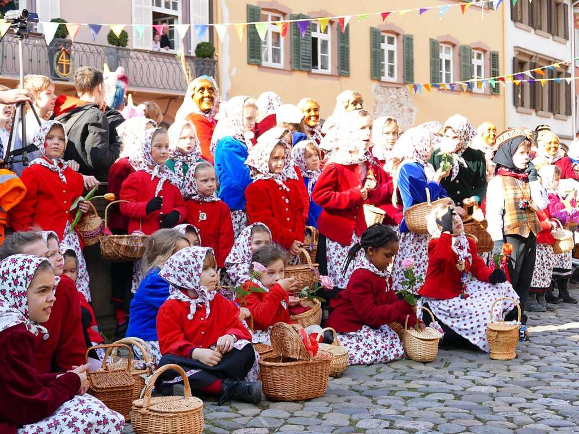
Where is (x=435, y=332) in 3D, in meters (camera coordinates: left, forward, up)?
(-1.22, 7.20, -0.97)

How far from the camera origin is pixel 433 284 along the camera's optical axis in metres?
8.02

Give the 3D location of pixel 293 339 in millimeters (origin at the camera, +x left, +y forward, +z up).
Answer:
(-28, 5770, -819)

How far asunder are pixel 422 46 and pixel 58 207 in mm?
21130

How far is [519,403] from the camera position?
18.4 feet

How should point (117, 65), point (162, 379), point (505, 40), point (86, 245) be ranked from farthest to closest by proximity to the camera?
point (505, 40)
point (117, 65)
point (86, 245)
point (162, 379)

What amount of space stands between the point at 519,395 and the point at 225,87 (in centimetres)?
1580

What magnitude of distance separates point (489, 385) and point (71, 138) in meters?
4.28

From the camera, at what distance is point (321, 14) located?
75.5 ft

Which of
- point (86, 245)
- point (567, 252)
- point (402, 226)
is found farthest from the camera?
point (567, 252)

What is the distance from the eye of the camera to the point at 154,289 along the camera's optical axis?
20.3 ft

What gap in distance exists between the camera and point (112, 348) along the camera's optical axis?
5.44m

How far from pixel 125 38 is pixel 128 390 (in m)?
15.0

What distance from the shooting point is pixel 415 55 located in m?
26.4

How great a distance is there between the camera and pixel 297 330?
5.88m

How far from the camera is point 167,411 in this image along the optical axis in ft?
14.7

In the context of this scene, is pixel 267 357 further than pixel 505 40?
No

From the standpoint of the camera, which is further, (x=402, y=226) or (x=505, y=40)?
(x=505, y=40)

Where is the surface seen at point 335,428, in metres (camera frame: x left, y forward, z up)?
(-0.26, 5.00, -1.22)

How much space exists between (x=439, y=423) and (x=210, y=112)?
498 centimetres

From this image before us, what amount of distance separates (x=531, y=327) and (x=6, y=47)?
12632 millimetres

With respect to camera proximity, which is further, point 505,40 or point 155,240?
point 505,40

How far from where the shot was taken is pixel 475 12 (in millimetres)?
28547
